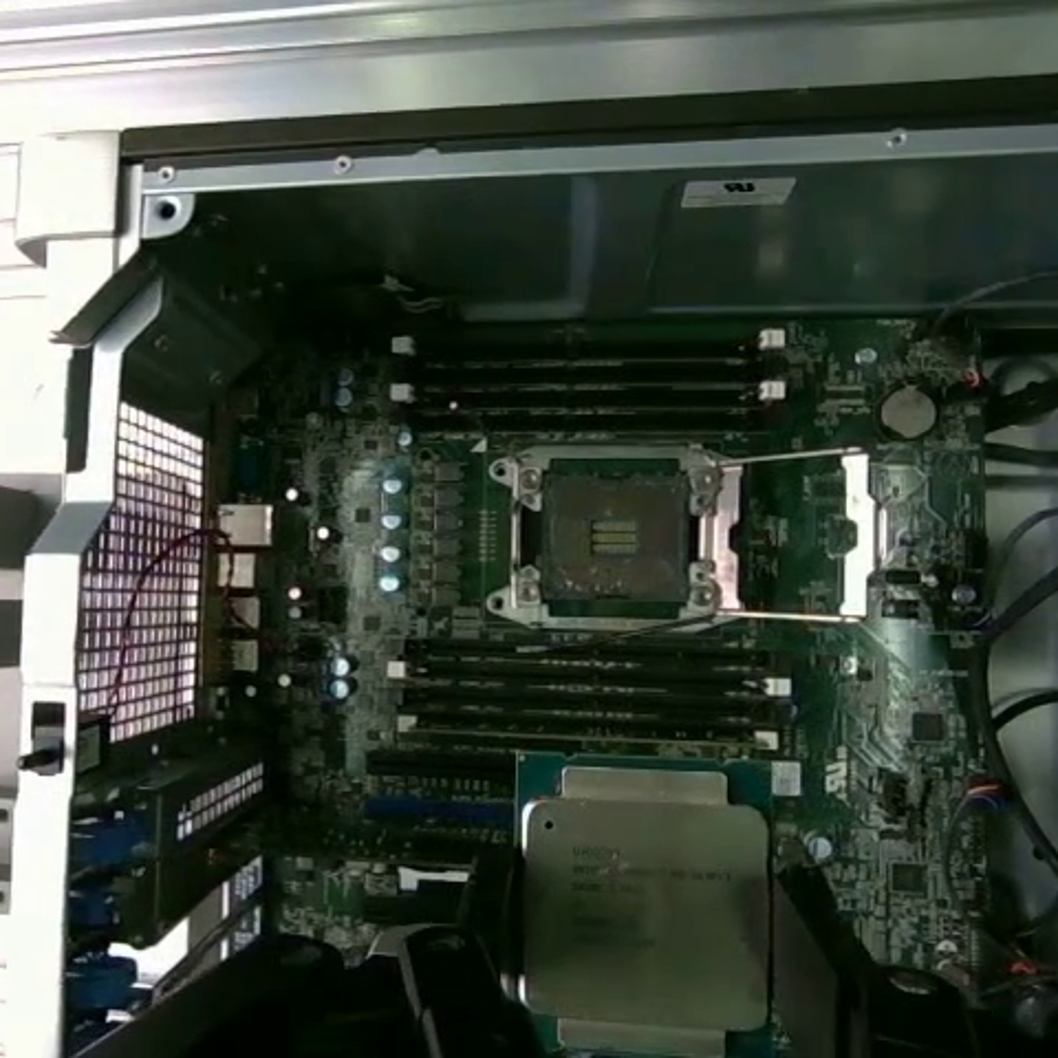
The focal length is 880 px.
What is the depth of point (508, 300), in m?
0.340
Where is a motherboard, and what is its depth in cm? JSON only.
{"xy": [613, 574], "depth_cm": 34.4}
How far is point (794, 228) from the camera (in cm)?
26.6
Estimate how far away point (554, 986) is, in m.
0.141
